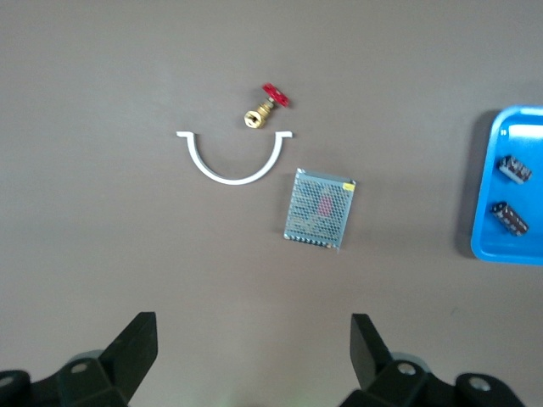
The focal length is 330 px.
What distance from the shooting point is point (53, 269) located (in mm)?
654

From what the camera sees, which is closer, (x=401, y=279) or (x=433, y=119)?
(x=433, y=119)

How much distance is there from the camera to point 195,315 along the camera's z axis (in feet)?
2.155

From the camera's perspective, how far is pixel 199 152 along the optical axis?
59.6 cm

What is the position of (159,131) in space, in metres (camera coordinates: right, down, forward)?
(-0.206, -0.137, 0.592)

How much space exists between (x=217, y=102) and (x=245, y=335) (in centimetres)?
45.2

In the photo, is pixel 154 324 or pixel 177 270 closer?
pixel 154 324

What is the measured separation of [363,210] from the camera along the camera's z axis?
1.965 feet

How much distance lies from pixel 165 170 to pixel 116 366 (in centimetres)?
52.6

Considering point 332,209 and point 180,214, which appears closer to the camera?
point 332,209

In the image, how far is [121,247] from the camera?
2.093ft

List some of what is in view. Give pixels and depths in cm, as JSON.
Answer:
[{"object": "capacitors", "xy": [515, 168], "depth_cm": 54.1}, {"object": "tray", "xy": [488, 246], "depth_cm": 59.1}]

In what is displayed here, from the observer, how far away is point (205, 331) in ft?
2.174

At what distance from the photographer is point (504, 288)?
613 millimetres

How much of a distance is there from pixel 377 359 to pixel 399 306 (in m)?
0.571

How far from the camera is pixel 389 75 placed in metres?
0.553

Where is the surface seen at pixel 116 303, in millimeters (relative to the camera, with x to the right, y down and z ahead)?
(-319, 195, 662)

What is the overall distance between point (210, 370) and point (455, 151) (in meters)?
0.635
